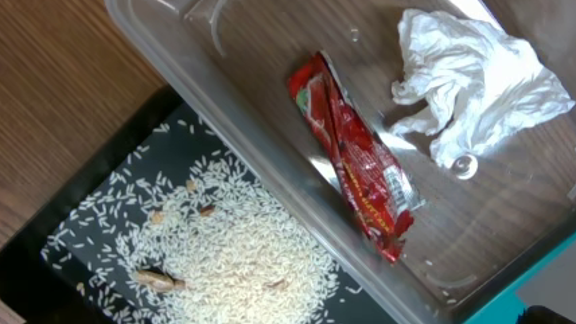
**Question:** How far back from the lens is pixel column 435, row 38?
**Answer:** roughly 9.4 inches

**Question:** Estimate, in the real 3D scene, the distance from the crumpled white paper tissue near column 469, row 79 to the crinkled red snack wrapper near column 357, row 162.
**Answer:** roughly 3.3 inches

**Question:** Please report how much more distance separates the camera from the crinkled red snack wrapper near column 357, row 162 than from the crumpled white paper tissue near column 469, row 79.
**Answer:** roughly 1.7 inches

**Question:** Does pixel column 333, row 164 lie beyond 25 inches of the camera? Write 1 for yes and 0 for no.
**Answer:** 0

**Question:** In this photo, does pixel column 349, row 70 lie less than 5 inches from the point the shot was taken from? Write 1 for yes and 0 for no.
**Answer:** 0

